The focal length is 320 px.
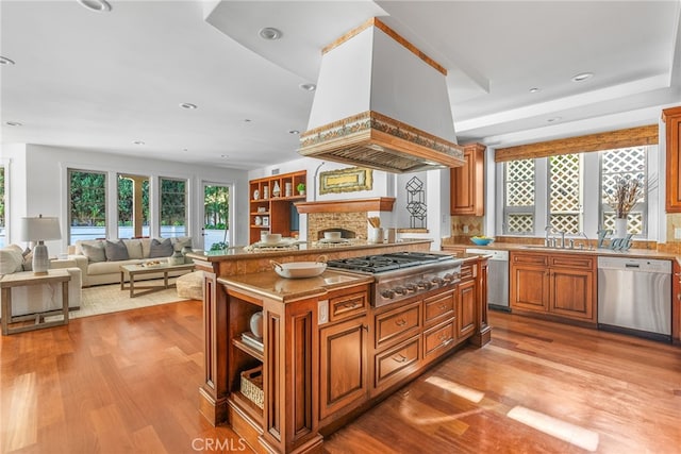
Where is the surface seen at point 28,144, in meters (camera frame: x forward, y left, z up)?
(5.89, 5.71, 1.52)

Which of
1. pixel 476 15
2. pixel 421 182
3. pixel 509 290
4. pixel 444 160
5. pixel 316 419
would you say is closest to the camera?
pixel 316 419

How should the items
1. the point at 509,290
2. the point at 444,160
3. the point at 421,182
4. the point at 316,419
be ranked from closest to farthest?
the point at 316,419, the point at 444,160, the point at 509,290, the point at 421,182

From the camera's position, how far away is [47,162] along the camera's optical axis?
6133mm

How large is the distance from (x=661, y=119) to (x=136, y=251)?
320 inches

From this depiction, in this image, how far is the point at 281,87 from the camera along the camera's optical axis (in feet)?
11.2

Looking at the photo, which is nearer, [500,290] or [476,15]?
[476,15]

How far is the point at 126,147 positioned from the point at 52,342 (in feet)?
14.0

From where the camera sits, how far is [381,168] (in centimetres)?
294

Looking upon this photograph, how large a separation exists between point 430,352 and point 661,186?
3220 millimetres

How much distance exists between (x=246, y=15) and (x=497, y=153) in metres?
4.16

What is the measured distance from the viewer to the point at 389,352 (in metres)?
2.09

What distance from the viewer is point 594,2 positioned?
2025mm

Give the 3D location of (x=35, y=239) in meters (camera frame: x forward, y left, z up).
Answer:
(3.66, 3.46, -0.15)

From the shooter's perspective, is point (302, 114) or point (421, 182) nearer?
point (302, 114)

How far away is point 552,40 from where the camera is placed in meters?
2.43

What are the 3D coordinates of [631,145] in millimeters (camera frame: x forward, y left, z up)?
(3857, -3484, 981)

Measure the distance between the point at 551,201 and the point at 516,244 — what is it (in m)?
0.74

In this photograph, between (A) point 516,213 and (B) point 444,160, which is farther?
(A) point 516,213

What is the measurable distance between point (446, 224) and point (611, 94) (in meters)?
2.31

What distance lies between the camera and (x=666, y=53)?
260 centimetres

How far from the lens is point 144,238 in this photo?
22.1 feet

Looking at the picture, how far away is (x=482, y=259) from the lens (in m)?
3.14
